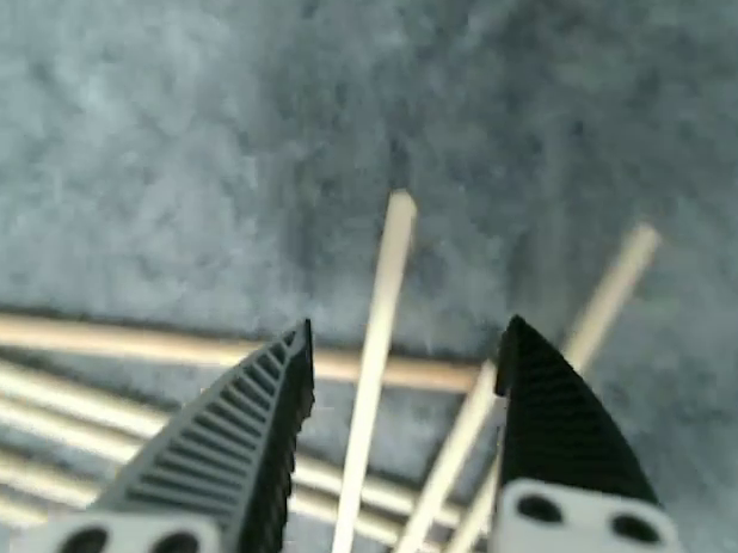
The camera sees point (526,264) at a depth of 12.8 centimeters.
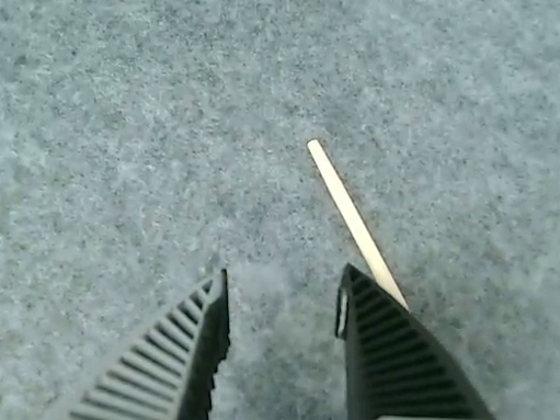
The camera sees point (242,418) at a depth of 14.9 centimeters.
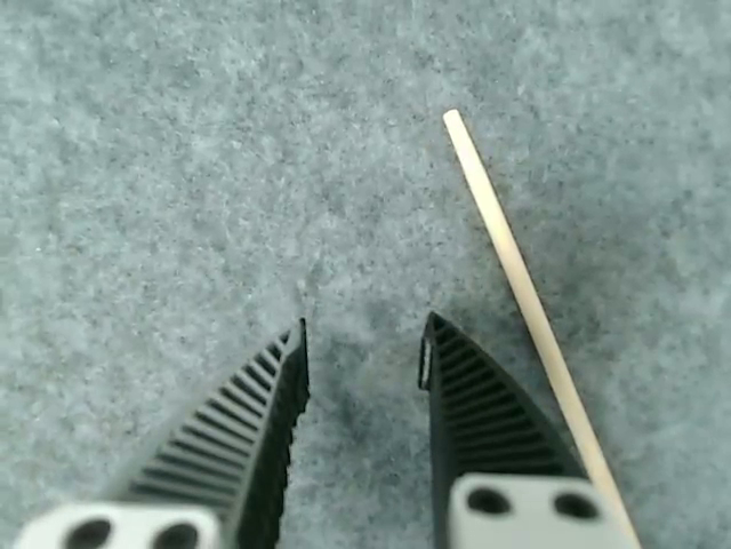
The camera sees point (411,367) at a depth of 14.0 centimeters.
